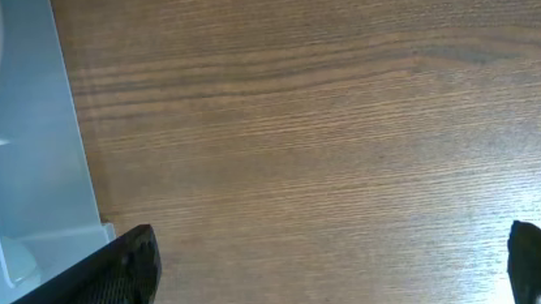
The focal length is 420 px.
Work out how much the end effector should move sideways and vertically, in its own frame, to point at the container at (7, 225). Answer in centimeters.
23 centimeters to the left, then 14 centimeters down.
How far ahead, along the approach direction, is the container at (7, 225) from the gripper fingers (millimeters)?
Approximately 162 millimeters.
